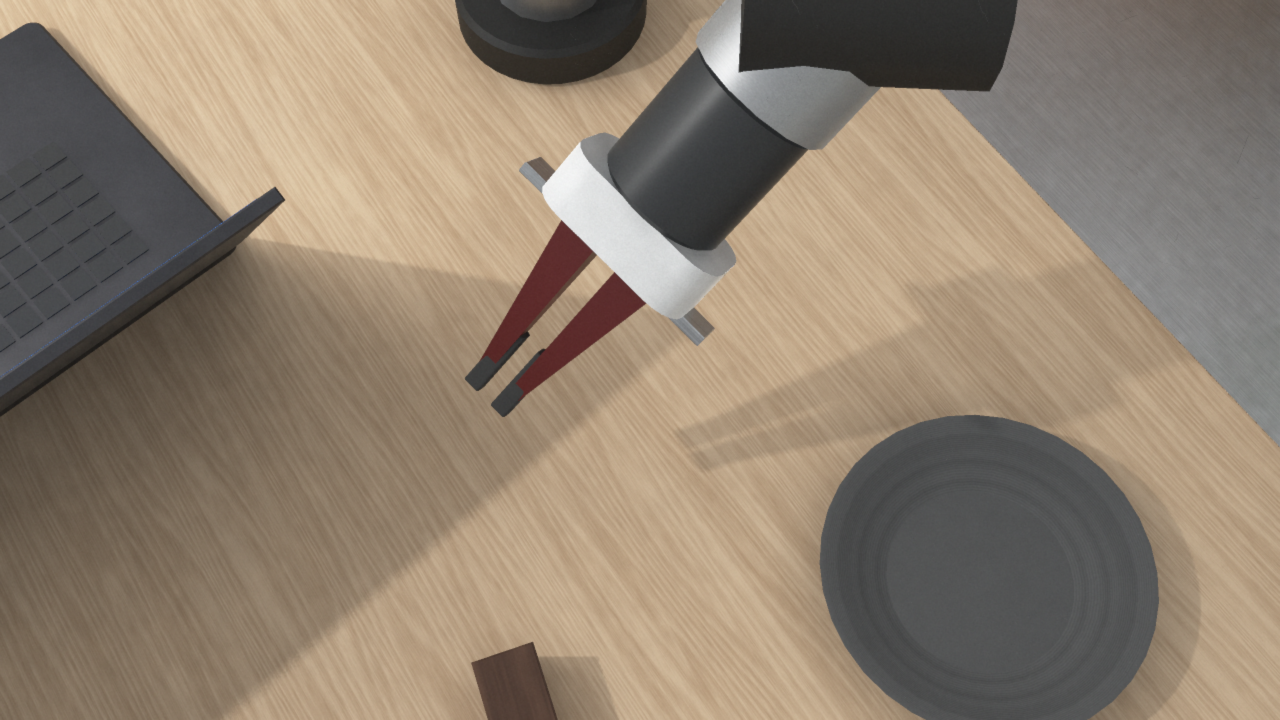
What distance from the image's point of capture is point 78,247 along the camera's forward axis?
2.775ft

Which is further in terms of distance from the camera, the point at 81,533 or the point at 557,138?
the point at 557,138

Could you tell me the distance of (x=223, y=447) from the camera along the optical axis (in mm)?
799

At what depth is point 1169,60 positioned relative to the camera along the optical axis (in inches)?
76.98

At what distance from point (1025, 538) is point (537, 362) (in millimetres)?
300

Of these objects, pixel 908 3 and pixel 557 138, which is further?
pixel 557 138

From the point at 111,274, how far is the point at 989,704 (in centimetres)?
57.5

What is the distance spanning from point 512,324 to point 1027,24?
152.5 centimetres

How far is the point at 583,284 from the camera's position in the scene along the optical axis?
2.782 feet

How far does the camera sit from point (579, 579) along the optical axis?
76.3cm

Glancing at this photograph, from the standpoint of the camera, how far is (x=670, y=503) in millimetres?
783

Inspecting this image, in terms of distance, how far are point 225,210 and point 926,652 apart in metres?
0.51

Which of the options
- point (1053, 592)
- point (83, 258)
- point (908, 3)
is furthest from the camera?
point (83, 258)

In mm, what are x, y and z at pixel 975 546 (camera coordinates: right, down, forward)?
(190, 105, 767)

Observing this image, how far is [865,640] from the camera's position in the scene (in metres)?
0.73

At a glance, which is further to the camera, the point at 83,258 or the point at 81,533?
the point at 83,258

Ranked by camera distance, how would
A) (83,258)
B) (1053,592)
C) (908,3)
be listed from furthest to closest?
(83,258), (1053,592), (908,3)

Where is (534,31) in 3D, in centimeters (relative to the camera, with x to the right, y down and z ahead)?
(-6.9, -21.6, 89.3)

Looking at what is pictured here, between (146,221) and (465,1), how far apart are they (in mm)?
252

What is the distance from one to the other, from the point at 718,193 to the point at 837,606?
254 mm

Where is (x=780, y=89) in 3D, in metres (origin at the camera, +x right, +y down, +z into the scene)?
(0.059, -0.114, 0.573)

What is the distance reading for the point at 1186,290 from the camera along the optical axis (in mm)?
1786

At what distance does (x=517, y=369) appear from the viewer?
0.82 m
